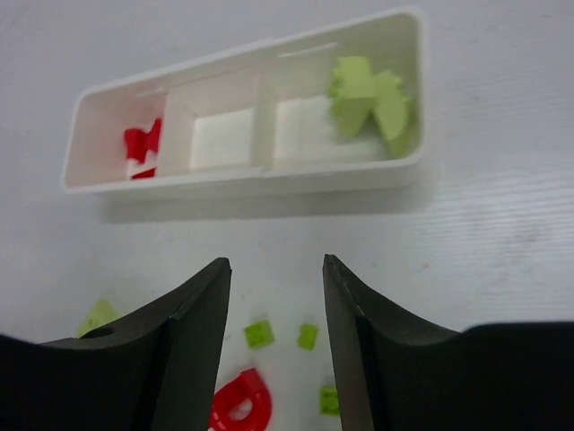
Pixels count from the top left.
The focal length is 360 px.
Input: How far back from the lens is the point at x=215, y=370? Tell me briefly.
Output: The camera is 12 centimeters from the point at x=215, y=370.
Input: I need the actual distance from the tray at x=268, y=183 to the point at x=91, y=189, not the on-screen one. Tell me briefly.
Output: Best guess: 15 centimeters.
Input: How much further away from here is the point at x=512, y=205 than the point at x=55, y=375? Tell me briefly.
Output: It's 17 centimeters deeper.
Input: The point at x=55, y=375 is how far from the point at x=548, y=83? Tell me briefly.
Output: My estimate is 28 centimeters.
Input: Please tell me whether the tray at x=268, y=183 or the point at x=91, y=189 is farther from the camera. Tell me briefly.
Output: The point at x=91, y=189, by depth.
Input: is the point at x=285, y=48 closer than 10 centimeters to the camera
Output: No
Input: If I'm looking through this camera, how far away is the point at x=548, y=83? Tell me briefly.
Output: The camera is 22 centimeters from the point at x=548, y=83.
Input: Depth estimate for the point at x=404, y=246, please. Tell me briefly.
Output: It's about 23 centimeters away.
